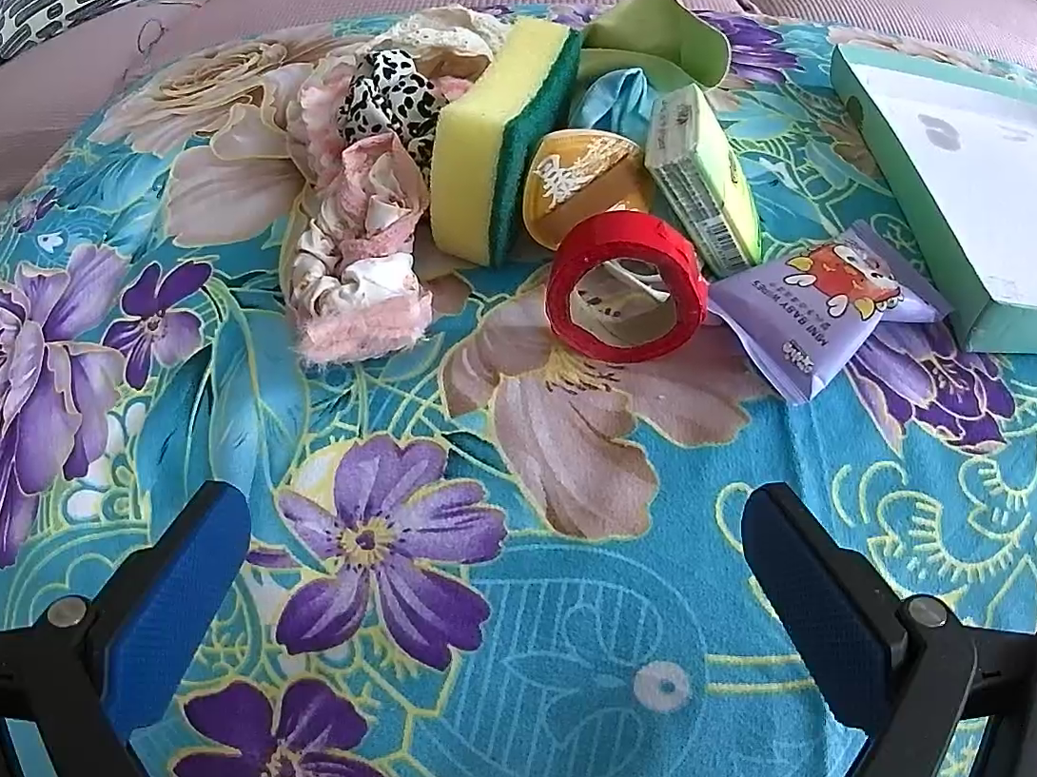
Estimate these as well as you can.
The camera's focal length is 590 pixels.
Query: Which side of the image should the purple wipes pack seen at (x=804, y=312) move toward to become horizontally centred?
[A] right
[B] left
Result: B
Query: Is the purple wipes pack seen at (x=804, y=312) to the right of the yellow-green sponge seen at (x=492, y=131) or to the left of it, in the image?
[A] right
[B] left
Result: A
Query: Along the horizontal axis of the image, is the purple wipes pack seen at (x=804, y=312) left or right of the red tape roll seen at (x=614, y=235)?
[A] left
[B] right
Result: B
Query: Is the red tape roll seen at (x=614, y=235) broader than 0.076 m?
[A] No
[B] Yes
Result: A
